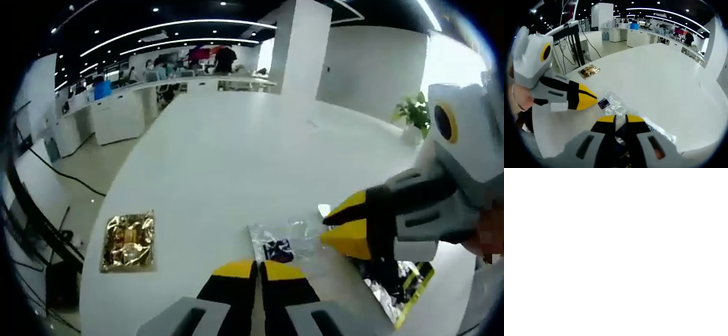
**Question:** Order pixel 659,107 and the gold foil packet @ 589,71 by distance to the camera: which is closest? Use a full sentence.
**Answer:** Out of pixel 659,107 and the gold foil packet @ 589,71, closest to the camera is pixel 659,107.

**Question:** how far away is the dark blue label @ 604,103 from the camera in this shot
Use a full sentence.
**Answer:** The dark blue label @ 604,103 is at a depth of 15.1 centimetres.

**Question:** Which would the camera see as farther away: pixel 607,101 or pixel 607,48? Use a full sentence.
**Answer:** Between pixel 607,101 and pixel 607,48, the greater distance from the camera belongs to pixel 607,48.

**Question:** what is distance of pixel 657,112 to the camera
Tell me briefly.
**Answer:** Pixel 657,112 has a depth from the camera of 13.4 centimetres.

**Question:** From this vantage point, how far off is pixel 564,98? Tell me briefly.
**Answer:** The image puts pixel 564,98 at a depth of 8.6 centimetres.

